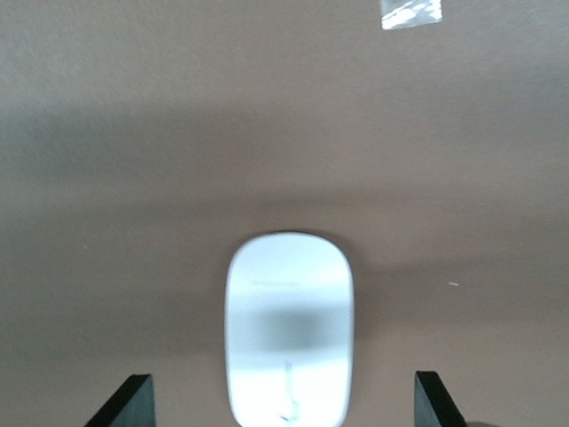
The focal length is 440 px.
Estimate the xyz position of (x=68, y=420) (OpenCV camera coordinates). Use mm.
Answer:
(-117, 113, 246)

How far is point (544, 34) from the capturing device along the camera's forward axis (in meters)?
0.179

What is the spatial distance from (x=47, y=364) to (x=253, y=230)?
0.132m

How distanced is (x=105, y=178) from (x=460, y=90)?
0.163 meters

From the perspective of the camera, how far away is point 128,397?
0.135 meters

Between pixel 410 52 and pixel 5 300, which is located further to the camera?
pixel 5 300

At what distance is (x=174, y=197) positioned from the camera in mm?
207

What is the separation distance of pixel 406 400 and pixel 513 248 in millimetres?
100

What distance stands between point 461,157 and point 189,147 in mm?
123

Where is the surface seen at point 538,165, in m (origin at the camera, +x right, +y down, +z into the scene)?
(0.118, -0.022, 0.196)

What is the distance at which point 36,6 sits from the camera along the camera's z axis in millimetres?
185

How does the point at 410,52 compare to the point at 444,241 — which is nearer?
the point at 410,52

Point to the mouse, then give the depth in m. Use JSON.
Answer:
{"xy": [289, 335], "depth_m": 0.210}

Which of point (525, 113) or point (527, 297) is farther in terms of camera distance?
point (527, 297)

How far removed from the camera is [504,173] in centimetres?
19.8

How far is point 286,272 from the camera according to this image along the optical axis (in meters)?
0.206

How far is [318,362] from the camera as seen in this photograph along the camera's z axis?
213 mm

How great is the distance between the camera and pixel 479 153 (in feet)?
0.641
